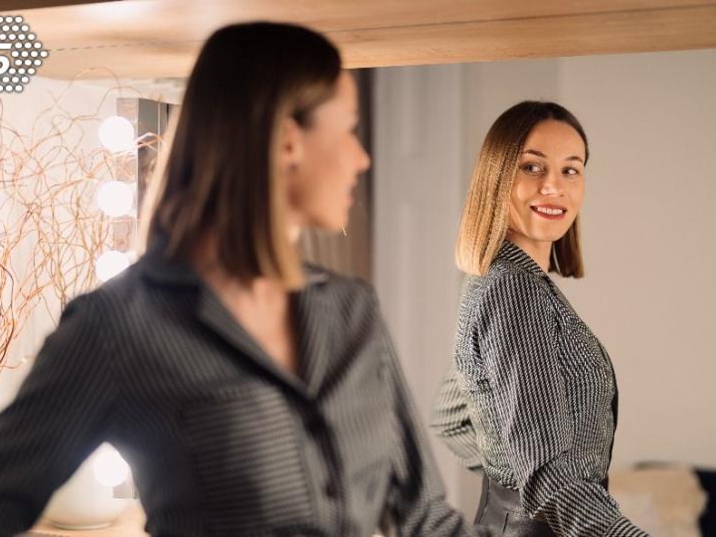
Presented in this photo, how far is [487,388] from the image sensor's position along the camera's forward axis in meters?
1.70

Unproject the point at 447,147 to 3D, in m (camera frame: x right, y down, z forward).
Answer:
(0.23, -0.32, 2.79)

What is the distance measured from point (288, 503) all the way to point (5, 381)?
158 centimetres

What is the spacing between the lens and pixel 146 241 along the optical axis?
3.73 ft

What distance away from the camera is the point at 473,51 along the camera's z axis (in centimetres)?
194

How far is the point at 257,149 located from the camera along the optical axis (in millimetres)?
1036

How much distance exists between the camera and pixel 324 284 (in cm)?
119

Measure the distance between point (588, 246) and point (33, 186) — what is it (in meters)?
1.27

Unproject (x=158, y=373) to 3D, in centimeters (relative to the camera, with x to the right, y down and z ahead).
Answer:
(-20, 10, 106)

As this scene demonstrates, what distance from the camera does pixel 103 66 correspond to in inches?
89.0

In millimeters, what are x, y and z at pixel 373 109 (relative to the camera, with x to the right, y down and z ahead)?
(44, -450, 3027)

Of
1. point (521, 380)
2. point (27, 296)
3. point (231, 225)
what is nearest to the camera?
point (231, 225)

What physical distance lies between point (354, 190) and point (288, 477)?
6.55 ft

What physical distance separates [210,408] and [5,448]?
0.66 feet

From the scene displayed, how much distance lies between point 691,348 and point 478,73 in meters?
0.78

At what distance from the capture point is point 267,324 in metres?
1.13

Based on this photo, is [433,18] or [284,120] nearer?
[284,120]

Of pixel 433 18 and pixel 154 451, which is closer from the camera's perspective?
pixel 154 451

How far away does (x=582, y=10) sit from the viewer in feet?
5.27

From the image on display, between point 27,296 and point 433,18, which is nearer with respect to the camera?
point 433,18

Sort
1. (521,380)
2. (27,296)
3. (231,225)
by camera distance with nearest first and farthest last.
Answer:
(231,225)
(521,380)
(27,296)

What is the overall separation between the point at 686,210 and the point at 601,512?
3.42 feet

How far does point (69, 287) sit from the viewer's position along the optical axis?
2380 mm
